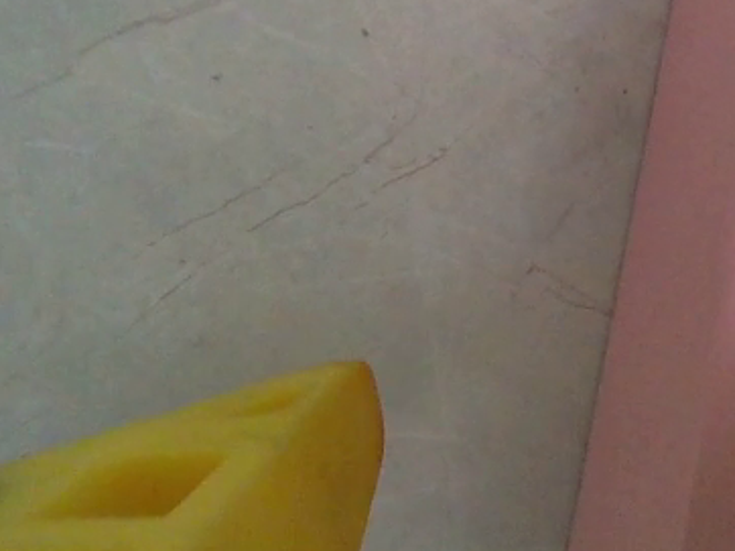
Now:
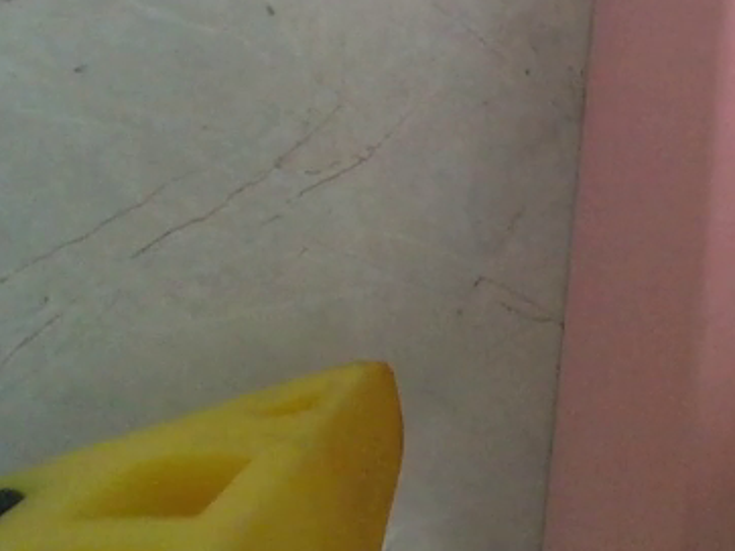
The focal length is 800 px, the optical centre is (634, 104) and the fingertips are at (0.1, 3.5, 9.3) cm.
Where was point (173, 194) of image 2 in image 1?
[283, 180]
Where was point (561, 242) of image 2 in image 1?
[604, 239]
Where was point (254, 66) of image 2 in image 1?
[351, 77]
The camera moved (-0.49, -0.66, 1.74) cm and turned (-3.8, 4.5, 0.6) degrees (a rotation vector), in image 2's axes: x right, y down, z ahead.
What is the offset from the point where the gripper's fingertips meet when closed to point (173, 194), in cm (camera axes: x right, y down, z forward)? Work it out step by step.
Same point in image 1: (283, 180)
Lens distortion: small
With the camera's turn undone = (283, 180) rotated by (3.8, -4.5, -0.6) degrees = (208, 133)
Parallax in y = 133 - 194 = -61 px
Pixels from centre = 133 - 104 = 29 px
Depth = (focal length * move down - pixels from centre * move ahead) / parallax = (800 * (-0.66) - 29 * 1.74) / (-61) = (-528 - 50.46) / (-61) = -578.46 / (-61) = 9.5 cm
Right of the camera = (x - centre x) * depth / focal length = (173 - 634) * 9.5 / 800 = -5.5 cm
Down from the camera = (y - centre y) * depth / focal length = (194 - 104) * 9.5 / 800 = 1.1 cm
From the fingertips = (right, down, depth) - fingertips = (-5.5, 1.1, 9.5) - (0.1, 3.5, 9.3) = (-5.6, -2.4, 0.2) cm
Between the fingers? no
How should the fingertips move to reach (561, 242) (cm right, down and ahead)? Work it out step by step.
Same point in image 1: (604, 239)
Lens distortion: small
With the camera's turn undone = (604, 239) rotated by (3.8, -4.5, -0.6) degrees = (542, 186)
Parallax in y = 186 - 242 = -56 px
Pixels from centre = 186 - 104 = 82 px
Depth = (focal length * move down - pixels from centre * move ahead) / parallax = (800 * (-0.66) - 82 * 1.74) / (-56) = (-528 - 142.68) / (-56) = -670.68 / (-56) = 12.0 cm
Right of the camera = (x - centre x) * depth / focal length = (561 - 634) * 12.0 / 800 = -1.1 cm
Down from the camera = (y - centre y) * depth / focal length = (242 - 104) * 12.0 / 800 = 2.1 cm
From the fingertips = (right, down, depth) - fingertips = (-1.1, 2.1, 12.0) - (0.1, 3.5, 9.3) = (-1.2, -1.4, 2.7) cm
Between the fingers? no
